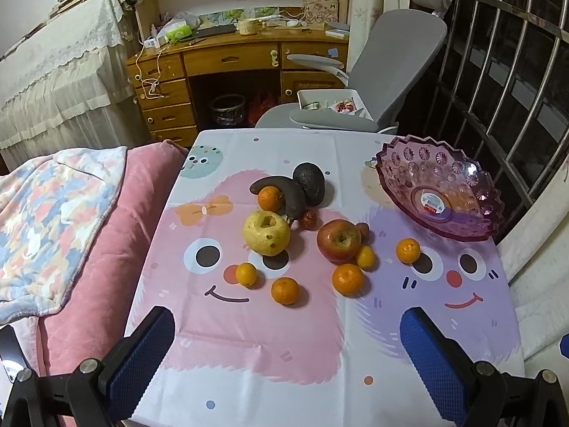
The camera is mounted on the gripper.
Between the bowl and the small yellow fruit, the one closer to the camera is the small yellow fruit.
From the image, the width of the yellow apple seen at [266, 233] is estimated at 0.074 m.
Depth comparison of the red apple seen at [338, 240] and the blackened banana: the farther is the blackened banana.
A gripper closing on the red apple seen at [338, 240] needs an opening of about 0.069 m.
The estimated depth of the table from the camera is 0.324 m.
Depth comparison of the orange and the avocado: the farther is the avocado.
